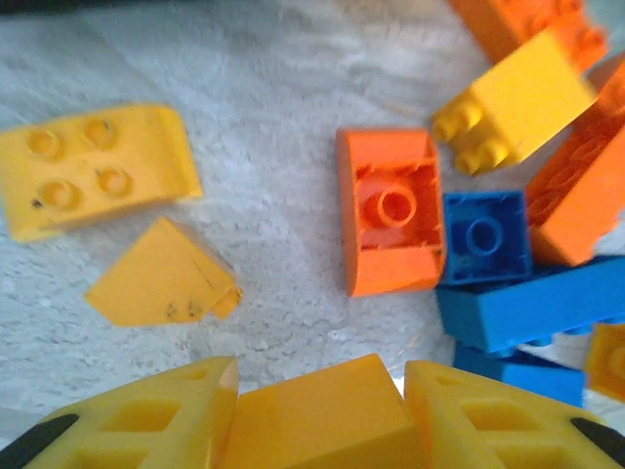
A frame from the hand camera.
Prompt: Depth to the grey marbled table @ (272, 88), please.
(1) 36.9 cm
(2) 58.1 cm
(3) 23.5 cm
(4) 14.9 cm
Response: 4

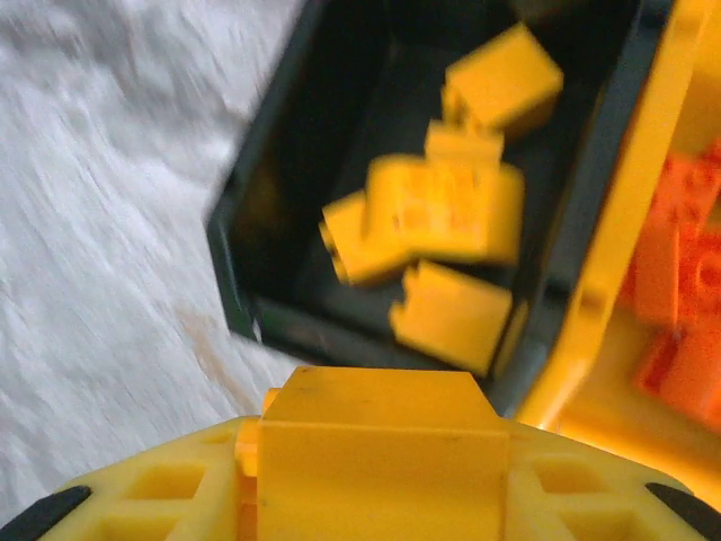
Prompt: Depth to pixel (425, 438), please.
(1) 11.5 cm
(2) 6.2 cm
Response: 2

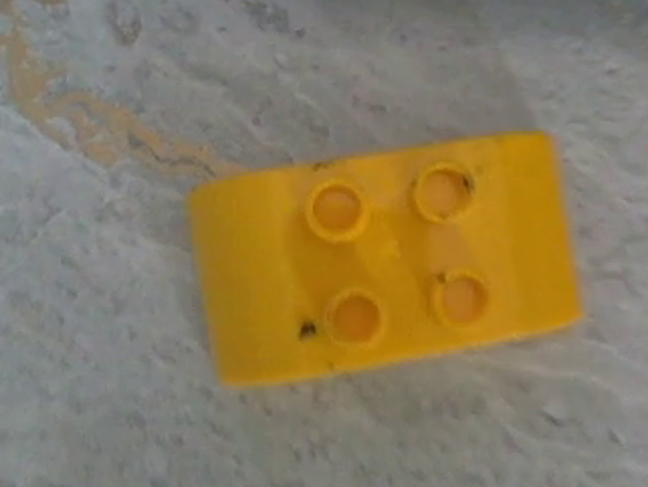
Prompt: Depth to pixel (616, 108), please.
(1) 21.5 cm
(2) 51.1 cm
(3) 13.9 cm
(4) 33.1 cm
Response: 3

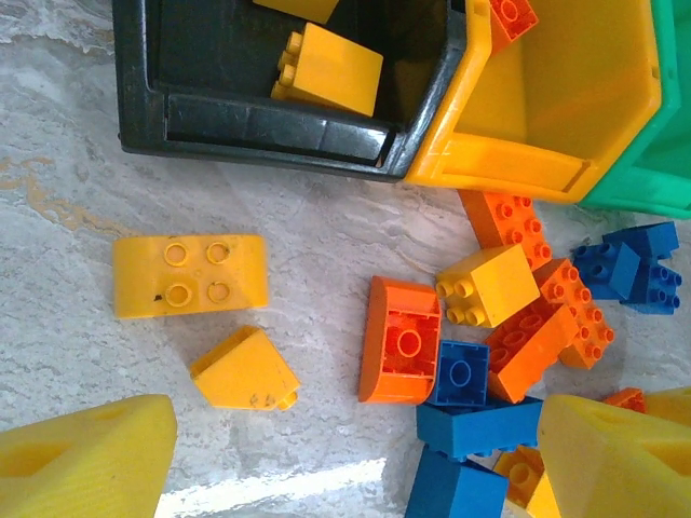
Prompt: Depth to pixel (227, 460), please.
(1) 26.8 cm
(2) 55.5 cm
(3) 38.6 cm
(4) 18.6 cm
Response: 4

